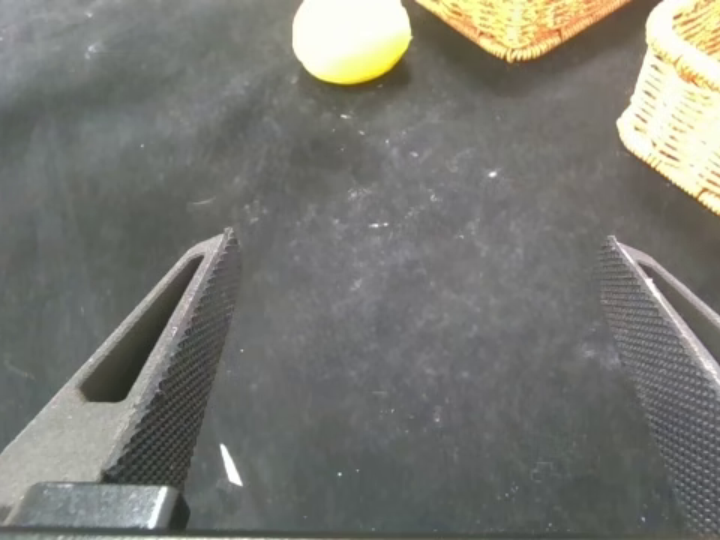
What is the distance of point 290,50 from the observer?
15.80 inches

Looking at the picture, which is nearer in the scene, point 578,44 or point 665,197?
point 665,197

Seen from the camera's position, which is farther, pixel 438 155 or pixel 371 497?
pixel 438 155

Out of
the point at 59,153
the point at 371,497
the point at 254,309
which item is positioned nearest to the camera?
the point at 371,497

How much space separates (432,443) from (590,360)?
0.269ft

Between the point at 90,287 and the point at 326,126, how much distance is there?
0.186 metres

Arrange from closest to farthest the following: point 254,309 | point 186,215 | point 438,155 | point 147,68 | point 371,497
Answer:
point 371,497 < point 254,309 < point 438,155 < point 186,215 < point 147,68

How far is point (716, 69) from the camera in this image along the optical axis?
0.679 feet

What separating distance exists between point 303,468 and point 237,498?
0.033 m

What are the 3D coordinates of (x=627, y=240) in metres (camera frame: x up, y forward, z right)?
(0.015, 0.246, 0.139)

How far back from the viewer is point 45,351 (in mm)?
294

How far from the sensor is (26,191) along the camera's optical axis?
37.6 cm

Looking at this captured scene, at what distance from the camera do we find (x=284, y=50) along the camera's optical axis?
1.322ft

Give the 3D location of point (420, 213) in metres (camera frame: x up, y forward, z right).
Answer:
(0.033, 0.286, 0.036)

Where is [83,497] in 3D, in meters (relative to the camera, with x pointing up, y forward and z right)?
(-0.033, 0.070, -0.040)

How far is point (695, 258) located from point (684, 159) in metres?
0.054

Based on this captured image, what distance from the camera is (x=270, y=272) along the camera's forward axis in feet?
0.946

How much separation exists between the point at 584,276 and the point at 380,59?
200 mm

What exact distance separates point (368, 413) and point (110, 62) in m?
0.406

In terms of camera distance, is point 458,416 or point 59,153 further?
point 59,153

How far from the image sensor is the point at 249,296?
0.927 feet

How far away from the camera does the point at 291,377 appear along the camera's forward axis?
251 millimetres

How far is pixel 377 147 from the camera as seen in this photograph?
323 mm
